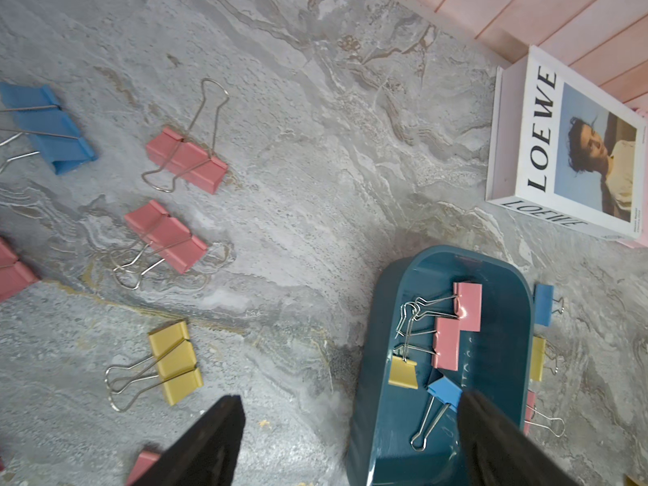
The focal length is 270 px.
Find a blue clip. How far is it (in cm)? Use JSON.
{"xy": [542, 290], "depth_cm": 36.1}
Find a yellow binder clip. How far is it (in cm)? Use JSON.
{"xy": [179, 378], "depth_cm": 19.9}
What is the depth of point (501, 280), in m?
0.276
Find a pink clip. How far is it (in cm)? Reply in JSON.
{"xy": [467, 291], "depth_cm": 30.2}
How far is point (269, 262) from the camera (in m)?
0.240
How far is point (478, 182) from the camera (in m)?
0.334
